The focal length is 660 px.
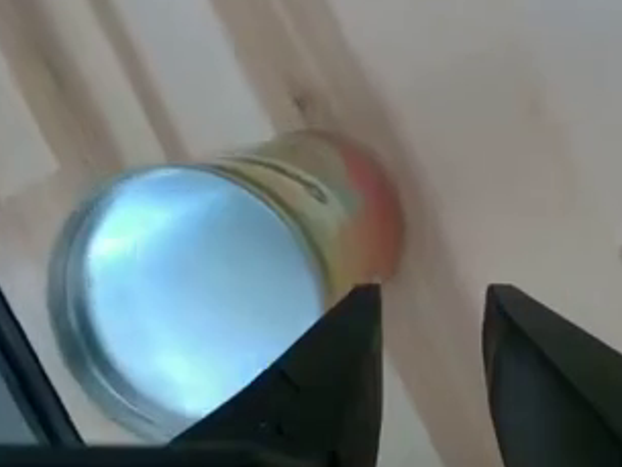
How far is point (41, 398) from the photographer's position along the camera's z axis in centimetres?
29.9

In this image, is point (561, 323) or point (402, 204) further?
point (402, 204)

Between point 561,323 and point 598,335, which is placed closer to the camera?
point 561,323

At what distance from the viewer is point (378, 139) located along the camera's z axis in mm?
228

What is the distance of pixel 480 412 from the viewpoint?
0.785 ft

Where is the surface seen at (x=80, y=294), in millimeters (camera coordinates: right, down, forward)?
(-55, 15, 166)

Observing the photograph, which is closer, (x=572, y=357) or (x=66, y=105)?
(x=572, y=357)

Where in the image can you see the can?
[192,321]

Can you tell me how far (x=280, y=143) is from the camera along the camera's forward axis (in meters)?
0.216

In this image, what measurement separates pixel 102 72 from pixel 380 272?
0.431 ft

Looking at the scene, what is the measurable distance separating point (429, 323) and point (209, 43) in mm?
128

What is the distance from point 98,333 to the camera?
167mm

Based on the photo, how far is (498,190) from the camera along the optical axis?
0.219 meters

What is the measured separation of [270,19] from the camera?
230 mm

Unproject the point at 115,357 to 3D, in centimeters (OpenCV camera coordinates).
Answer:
(-4.7, 3.0, 16.7)

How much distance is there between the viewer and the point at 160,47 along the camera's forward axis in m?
0.245

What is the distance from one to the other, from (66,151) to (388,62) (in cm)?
13.3

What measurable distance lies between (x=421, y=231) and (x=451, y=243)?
0.038ft
